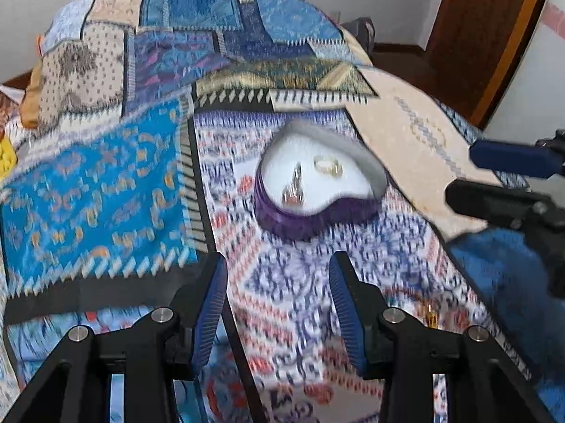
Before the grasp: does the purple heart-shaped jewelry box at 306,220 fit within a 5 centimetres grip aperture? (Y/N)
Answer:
N
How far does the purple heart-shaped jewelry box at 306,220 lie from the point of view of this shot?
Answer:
19.1 centimetres
